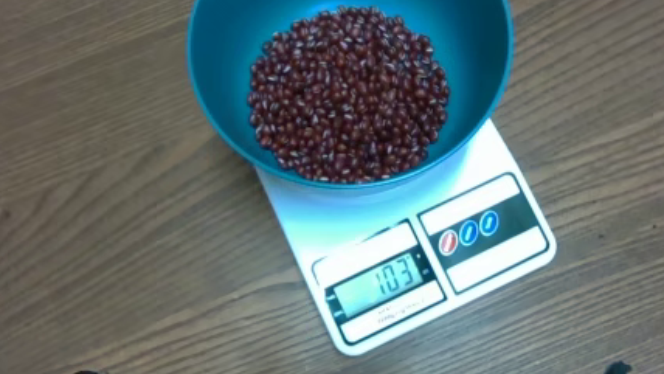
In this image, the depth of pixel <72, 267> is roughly 34.5 centimeters.
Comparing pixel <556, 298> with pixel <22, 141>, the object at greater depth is pixel <22, 141>.
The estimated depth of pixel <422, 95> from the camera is 31.2 centimeters.
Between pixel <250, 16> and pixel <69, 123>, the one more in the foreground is pixel <250, 16>.
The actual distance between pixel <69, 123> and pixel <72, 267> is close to 10.8 centimeters.
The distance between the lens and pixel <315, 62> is 32.0 centimeters.
